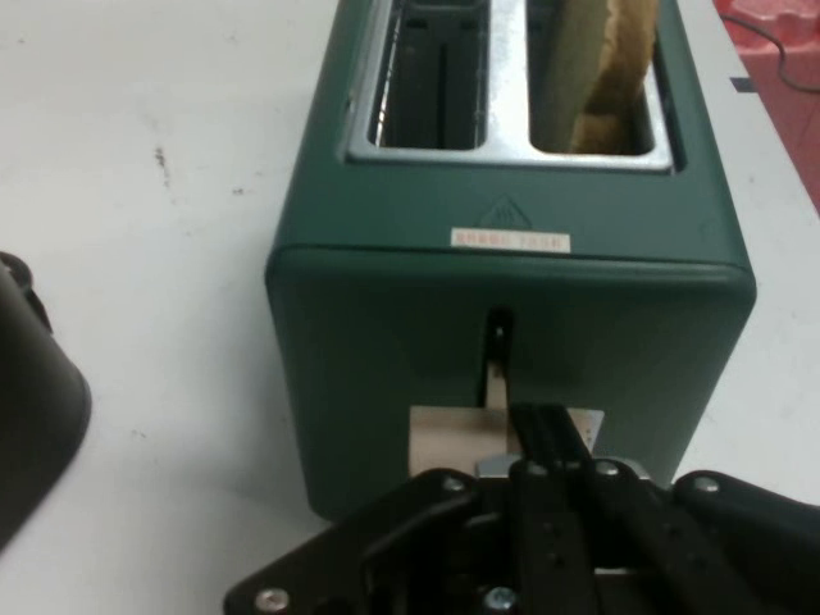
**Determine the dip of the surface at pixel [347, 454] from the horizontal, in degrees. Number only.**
89

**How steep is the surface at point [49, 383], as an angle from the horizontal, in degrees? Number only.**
87

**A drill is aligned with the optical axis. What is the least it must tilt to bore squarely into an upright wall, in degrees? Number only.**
48

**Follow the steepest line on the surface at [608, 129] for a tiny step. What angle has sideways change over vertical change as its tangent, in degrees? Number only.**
6

